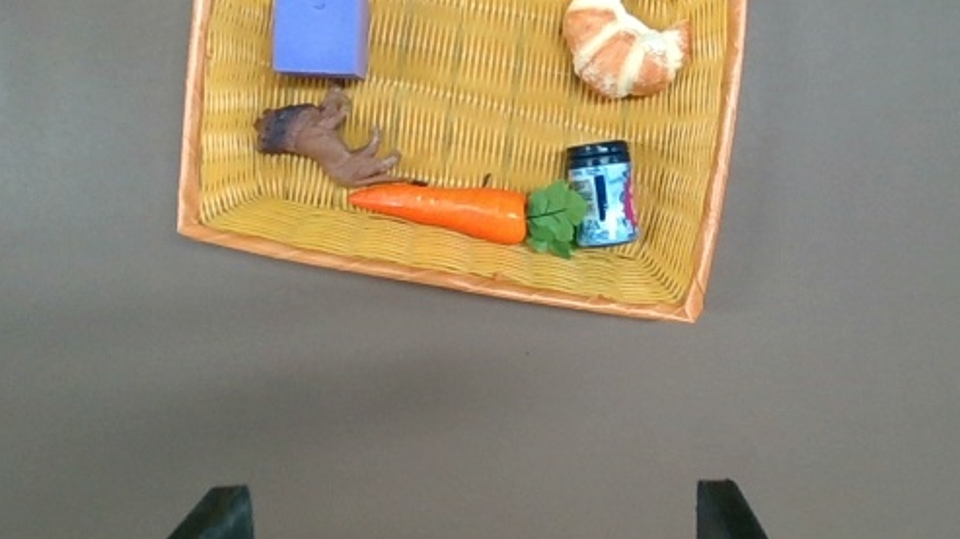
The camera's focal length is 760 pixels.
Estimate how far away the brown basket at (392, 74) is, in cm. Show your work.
Physical size ≈ 39.5 cm
Opposite edges: (191, 40), (732, 133)
Size in pixels = √((732 - 191)² + (133 - 40)²) = 549 px
Depth = focal length × physical size / size in pixels = 760 × 39.5 / 549 = 54.7 cm
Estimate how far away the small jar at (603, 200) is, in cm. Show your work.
Physical size ≈ 7.6 cm
Opposite edges: (596, 145), (609, 243)
Size in pixels = √((609 - 596)² + (243 - 145)²) = 99 px
Depth = focal length × physical size / size in pixels = 760 × 7.6 / 99 = 58.3 cm
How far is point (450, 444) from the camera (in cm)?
62.4
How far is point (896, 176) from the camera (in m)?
0.623
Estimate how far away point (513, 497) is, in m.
0.628
